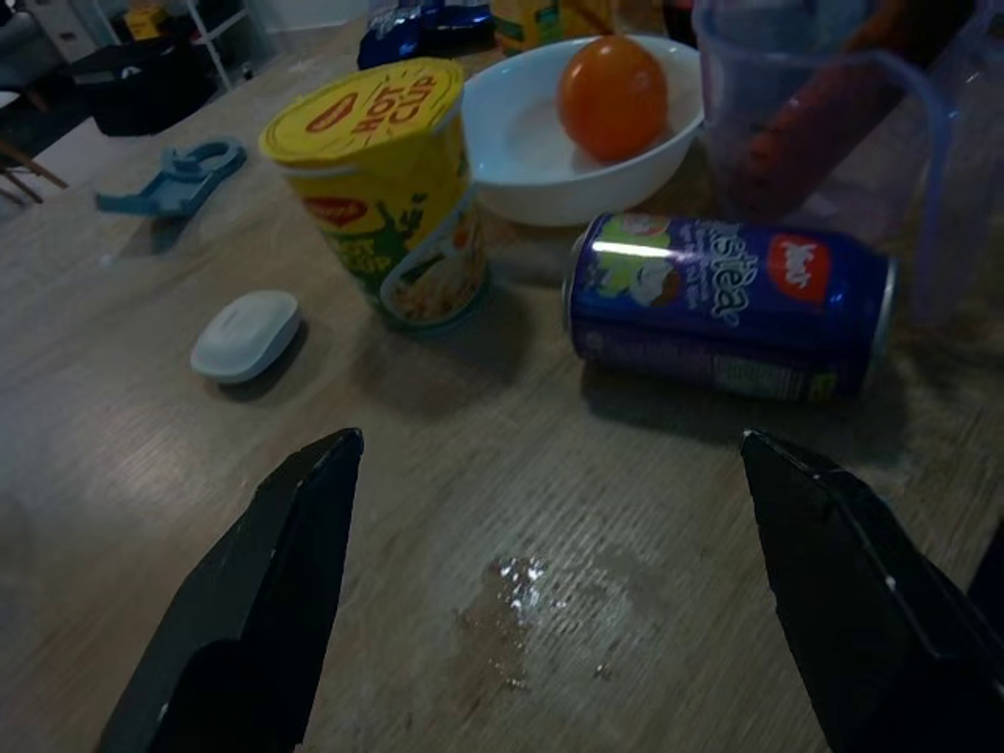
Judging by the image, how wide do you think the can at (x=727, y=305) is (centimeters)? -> 6.3 centimeters
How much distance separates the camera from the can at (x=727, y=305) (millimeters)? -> 229 millimeters
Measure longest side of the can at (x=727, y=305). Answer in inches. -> 4.7 inches
